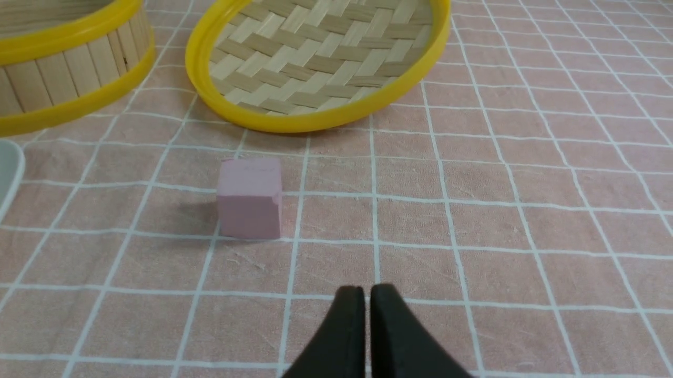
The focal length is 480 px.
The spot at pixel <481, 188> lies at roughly 324 mm from the camera.
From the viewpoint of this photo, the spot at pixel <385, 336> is 89 mm away.
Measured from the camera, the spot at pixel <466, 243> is 286 mm away.
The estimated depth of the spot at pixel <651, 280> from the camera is 271 mm.
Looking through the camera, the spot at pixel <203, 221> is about 290 mm away.
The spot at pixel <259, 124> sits 345 mm from the camera.
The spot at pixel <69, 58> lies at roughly 336 mm from the camera.
